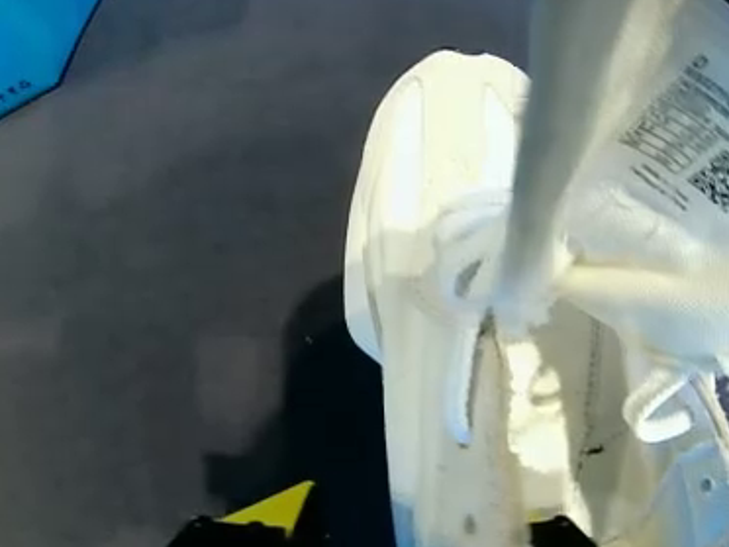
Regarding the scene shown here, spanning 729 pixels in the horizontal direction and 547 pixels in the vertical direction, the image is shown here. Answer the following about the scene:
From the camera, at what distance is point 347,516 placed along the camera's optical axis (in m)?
0.144

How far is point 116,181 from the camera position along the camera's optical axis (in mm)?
190

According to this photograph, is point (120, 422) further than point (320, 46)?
No

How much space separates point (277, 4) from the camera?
227mm

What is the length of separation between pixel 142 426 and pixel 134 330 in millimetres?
43

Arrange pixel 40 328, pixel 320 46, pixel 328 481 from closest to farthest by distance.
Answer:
pixel 328 481 < pixel 40 328 < pixel 320 46

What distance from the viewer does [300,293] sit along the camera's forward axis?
170 millimetres

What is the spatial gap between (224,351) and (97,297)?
76 millimetres

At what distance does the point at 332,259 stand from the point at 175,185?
90 mm

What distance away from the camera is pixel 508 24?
220 mm

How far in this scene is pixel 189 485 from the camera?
0.483 ft

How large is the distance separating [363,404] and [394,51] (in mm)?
185

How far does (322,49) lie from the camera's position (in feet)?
0.692

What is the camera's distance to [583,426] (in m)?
0.127

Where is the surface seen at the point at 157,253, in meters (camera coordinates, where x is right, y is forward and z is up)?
(-0.097, 0.177, 0.011)

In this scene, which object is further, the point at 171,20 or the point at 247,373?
the point at 171,20

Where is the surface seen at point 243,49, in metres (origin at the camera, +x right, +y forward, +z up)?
(-0.072, 0.214, 0.134)

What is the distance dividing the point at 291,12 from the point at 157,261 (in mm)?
173

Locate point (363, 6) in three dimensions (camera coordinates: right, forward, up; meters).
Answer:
(-0.003, 0.223, 0.170)

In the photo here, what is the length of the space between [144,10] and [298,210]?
233 millimetres

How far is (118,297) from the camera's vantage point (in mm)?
172

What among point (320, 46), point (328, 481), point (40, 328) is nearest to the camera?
point (328, 481)

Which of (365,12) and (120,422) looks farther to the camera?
(365,12)
